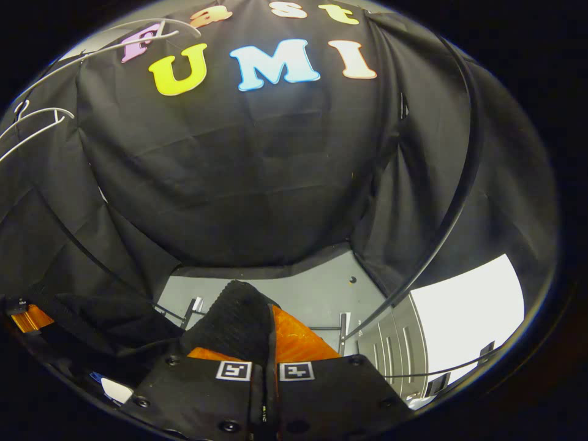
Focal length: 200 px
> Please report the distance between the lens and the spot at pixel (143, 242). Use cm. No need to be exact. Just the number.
75
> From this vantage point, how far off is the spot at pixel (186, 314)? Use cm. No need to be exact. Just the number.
69
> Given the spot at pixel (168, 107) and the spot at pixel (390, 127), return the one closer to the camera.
spot at pixel (168, 107)
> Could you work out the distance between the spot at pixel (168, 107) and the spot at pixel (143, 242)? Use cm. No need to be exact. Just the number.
74
